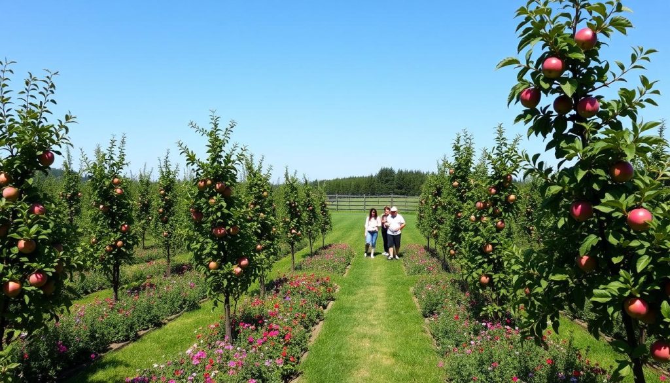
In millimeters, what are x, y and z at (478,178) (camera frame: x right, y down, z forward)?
(3568, -325, 8266)

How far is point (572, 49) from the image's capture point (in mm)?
2824

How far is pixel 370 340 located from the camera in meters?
7.47

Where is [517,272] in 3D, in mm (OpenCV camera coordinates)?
(1868, 829, 3398)

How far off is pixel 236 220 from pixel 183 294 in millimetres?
4894

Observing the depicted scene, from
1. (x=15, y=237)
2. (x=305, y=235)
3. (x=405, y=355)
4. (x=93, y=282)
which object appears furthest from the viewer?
(x=305, y=235)

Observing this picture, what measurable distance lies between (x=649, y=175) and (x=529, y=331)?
180 centimetres

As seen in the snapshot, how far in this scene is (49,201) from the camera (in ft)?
14.8

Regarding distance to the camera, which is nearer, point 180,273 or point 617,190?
point 617,190

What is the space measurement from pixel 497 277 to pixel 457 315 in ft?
4.76

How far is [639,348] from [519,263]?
1.06 meters

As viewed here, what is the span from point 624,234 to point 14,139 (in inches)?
253

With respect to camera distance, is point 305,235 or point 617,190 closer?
point 617,190

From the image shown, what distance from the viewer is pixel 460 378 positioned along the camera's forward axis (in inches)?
212

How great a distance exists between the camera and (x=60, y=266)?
3986 mm

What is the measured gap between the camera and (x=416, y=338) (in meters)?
7.48

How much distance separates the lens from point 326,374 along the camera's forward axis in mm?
6090

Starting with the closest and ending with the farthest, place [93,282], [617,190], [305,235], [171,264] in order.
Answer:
[617,190], [93,282], [171,264], [305,235]

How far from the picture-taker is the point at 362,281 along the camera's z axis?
12438 millimetres

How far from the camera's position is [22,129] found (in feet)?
13.2

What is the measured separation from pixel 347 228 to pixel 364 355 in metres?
23.1

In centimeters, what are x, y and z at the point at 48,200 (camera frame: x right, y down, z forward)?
(-383, 11, 444)

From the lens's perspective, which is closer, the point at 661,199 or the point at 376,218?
the point at 661,199
